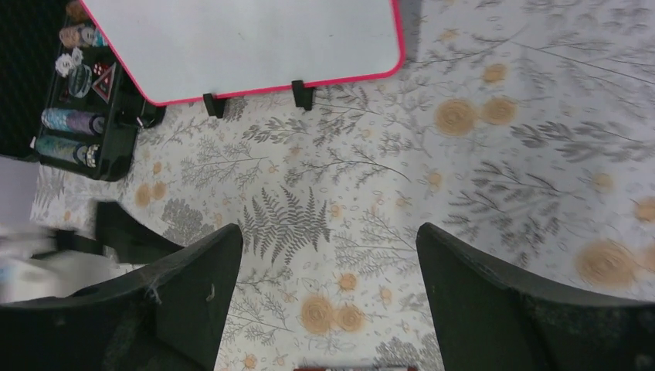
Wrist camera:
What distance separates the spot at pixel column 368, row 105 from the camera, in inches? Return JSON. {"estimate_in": 15}
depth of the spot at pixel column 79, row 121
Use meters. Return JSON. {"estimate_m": 0.54}
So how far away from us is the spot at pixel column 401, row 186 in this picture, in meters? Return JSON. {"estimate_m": 0.36}
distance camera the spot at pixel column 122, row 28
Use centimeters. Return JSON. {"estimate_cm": 44}
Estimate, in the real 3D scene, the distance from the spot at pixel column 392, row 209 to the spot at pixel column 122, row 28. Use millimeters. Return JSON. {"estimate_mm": 426}
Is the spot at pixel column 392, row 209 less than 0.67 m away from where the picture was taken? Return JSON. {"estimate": true}
